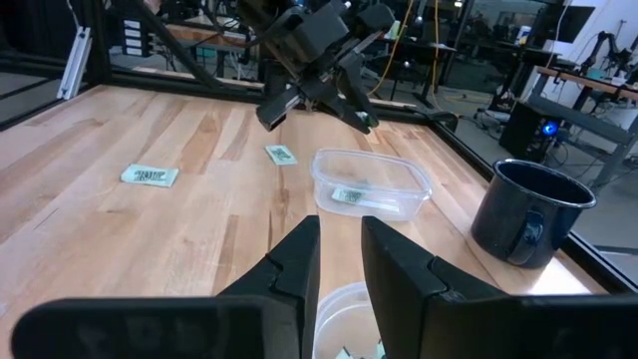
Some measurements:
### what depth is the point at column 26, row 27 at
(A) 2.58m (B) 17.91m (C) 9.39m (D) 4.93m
A

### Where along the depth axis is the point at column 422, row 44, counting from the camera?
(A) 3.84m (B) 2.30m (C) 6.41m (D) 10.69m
A

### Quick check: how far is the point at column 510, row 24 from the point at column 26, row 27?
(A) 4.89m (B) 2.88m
A

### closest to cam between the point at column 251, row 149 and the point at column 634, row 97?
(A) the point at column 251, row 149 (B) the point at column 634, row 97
A

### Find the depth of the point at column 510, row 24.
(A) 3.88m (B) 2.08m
A

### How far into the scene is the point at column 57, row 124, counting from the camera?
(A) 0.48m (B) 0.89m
A

